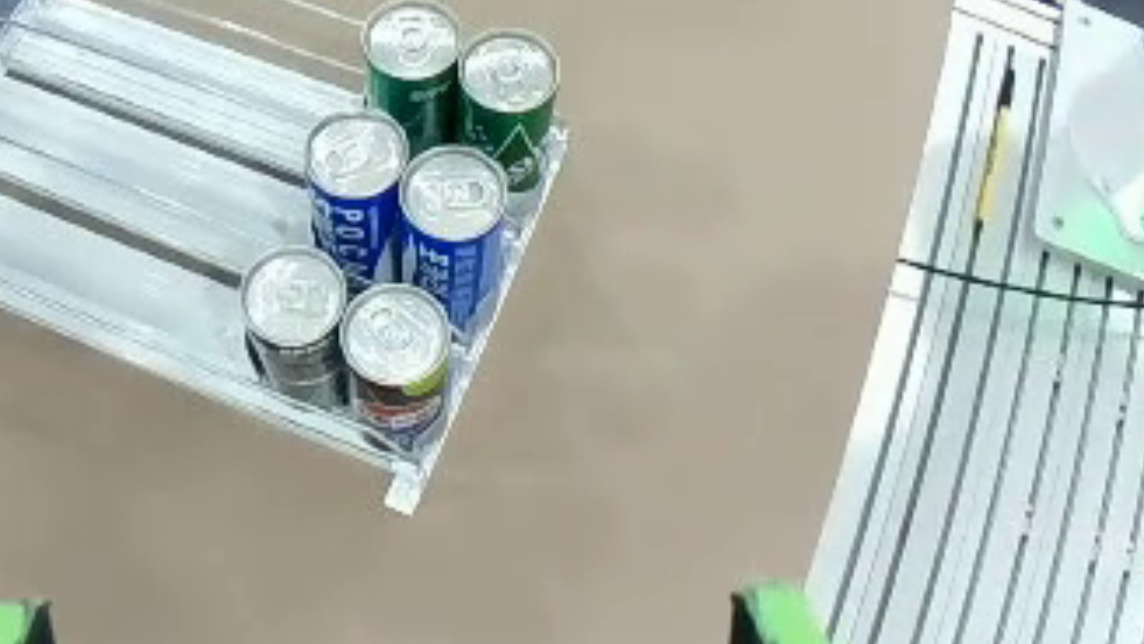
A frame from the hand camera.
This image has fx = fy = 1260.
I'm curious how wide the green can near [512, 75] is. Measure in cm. Close to 4.4 centimeters.
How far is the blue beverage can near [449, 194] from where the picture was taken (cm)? Close to 59.9 centimeters.
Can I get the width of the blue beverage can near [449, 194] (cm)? Probably around 4.5 centimeters.
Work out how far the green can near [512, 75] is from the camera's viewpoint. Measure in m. It's about 0.631 meters away.
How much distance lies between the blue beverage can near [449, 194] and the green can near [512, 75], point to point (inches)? Looks like 3.0 inches.
